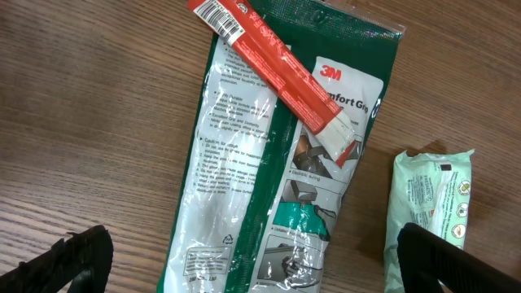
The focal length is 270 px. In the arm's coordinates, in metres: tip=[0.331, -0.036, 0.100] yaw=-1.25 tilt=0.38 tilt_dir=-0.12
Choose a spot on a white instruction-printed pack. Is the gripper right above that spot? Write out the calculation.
White instruction-printed pack: at (266, 182)
Going straight down, the gripper lands at: (237, 177)
Error right in the picture ≈ 0.022 m
Error up in the picture ≈ -0.005 m
Picture right, in the arm's axes = (cos(yaw), sin(yaw)) = (cos(-1.25), sin(-1.25)) = (0.315, -0.949)
Picture up, in the arm's axes = (-sin(yaw), cos(yaw)) = (0.949, 0.315)
Move = error right × picture right + error up × picture up = 0.022 × (0.315, -0.949) + (-0.005) × (0.949, 0.315) = (0.002, -0.022) m
New position = tip + move = (0.331, -0.036) + (0.002, -0.022) = (0.333, -0.058) m
Distance to move = √(0.002² + (-0.022)²) = 0.022 m
Lined up (within 0.02 m)? 0.022 ≥ 0.02, so no
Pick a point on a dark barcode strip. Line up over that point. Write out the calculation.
Dark barcode strip: at (212, 12)
Going straight down, the gripper lands at: (237, 177)
Error right in the picture ≈ -0.016 m
Error up in the picture ≈ 0.111 m
Picture right, in the arm's axes = (cos(yaw), sin(yaw)) = (cos(-1.25), sin(-1.25)) = (0.315, -0.949)
Picture up, in the arm's axes = (-sin(yaw), cos(yaw)) = (0.949, 0.315)
Move = error right × picture right + error up × picture up = -0.016 × (0.315, -0.949) + 0.111 × (0.949, 0.315) = (0.100, 0.050) m
New position = tip + move = (0.331, -0.036) + (0.100, 0.050) = (0.431, 0.014) m
Distance to move = √(0.100² + 0.050²) = 0.112 m
Lined up before moving (within 0.02 m)? 0.112 ≥ 0.02, so no
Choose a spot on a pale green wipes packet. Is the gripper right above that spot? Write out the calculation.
Pale green wipes packet: at (429, 198)
Going straight down, the gripper lands at: (237, 177)
Error right in the picture ≈ 0.150 m
Error up in the picture ≈ -0.018 m
Picture right, in the arm's axes = (cos(yaw), sin(yaw)) = (cos(-1.25), sin(-1.25)) = (0.315, -0.949)
Picture up, in the arm's axes = (-sin(yaw), cos(yaw)) = (0.949, 0.315)
Move = error right × picture right + error up × picture up = 0.150 × (0.315, -0.949) + (-0.018) × (0.949, 0.315) = (0.030, -0.148) m
New position = tip + move = (0.331, -0.036) + (0.030, -0.148) = (0.361, -0.184) m
Distance to move = √(0.030² + (-0.148)²) = 0.151 m
Lined up (within 0.02 m)? 0.151 ≥ 0.02, so no
